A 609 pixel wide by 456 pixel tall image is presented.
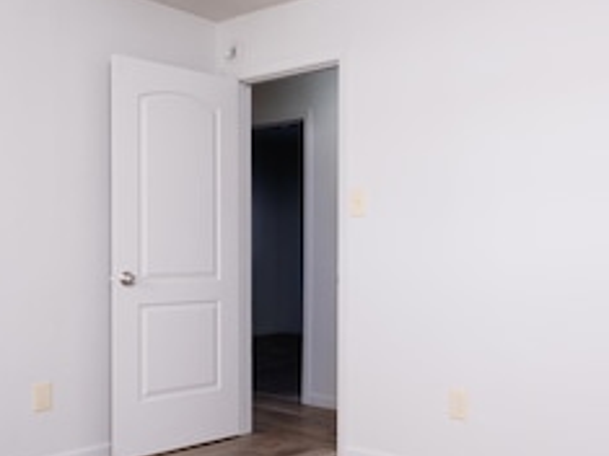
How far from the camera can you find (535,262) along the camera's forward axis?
113 inches

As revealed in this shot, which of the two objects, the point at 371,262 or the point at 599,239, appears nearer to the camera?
the point at 599,239

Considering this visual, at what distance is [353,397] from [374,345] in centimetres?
28

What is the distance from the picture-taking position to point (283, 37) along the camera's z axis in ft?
12.8

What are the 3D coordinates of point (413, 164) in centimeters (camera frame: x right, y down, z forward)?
(52, -29, 332)

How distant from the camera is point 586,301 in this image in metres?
2.72

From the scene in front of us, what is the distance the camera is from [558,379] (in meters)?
2.78

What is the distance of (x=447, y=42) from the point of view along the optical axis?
322cm

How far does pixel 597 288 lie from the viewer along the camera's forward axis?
2.69 metres

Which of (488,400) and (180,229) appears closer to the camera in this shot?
(488,400)

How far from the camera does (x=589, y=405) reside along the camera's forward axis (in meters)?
2.68

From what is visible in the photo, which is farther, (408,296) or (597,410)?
(408,296)

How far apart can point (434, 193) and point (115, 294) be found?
1.61 metres

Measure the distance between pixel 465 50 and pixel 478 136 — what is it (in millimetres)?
386

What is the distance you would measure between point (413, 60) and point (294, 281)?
5873mm

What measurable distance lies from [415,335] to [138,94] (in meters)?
1.79

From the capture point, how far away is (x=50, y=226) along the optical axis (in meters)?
3.46

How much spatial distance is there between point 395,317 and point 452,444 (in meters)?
0.64

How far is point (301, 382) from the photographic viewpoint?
523 cm

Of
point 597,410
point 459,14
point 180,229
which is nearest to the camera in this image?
point 597,410

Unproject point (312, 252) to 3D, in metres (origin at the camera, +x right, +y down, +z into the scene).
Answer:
(0.07, 0.18, 4.98)

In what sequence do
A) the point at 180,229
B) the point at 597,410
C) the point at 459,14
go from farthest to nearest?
the point at 180,229 > the point at 459,14 > the point at 597,410

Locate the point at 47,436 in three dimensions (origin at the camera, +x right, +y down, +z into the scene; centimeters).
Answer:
(-117, 98, 338)
